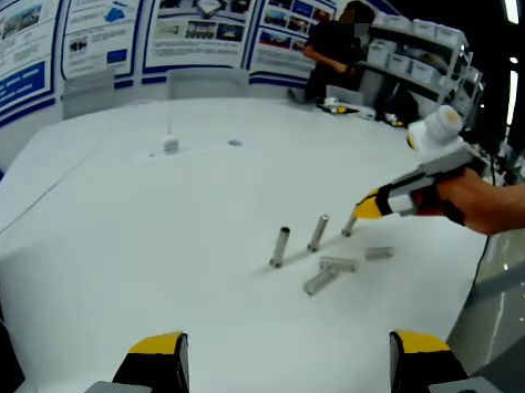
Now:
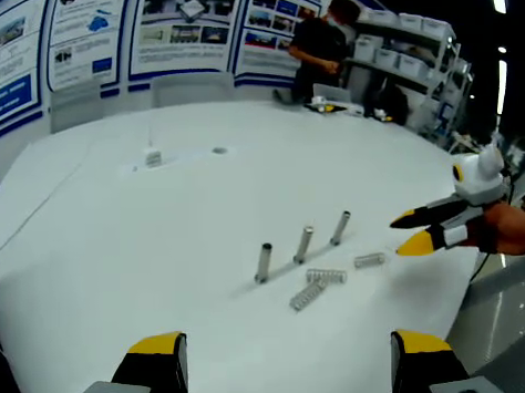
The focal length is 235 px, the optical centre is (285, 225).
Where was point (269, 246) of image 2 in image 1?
[287, 230]
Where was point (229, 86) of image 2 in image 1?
[244, 84]
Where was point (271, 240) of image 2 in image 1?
[289, 225]
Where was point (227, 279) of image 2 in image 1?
[243, 262]
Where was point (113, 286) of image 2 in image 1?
[127, 263]
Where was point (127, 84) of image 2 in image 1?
[141, 77]
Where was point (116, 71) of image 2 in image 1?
[131, 63]
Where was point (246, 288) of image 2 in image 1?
[260, 271]
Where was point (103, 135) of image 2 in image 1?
[118, 123]
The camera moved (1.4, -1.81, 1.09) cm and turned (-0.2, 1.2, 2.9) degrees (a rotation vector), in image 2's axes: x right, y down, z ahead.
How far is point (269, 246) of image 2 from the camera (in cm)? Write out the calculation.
In image 1: (287, 230)
Lens distortion: small
Corrected for the turn = (287, 230) rotated by (0.2, -1.2, -2.9) degrees = (282, 229)
Shift in y = 229 - 246 = -17 px
Pixels from centre = 229 - 225 = 4 px
Depth = (focal length * move down - pixels from centre * move ahead) / shift = (235 * (-1.81) - 4 * 1.09) / (-17) = (-425.35 - 4.36) / (-17) = -429.71 / (-17) = 25.3 cm
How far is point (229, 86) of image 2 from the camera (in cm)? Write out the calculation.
In image 1: (244, 84)
Lens distortion: too large to triangulate
Depth by eye ≈ 101.5 cm
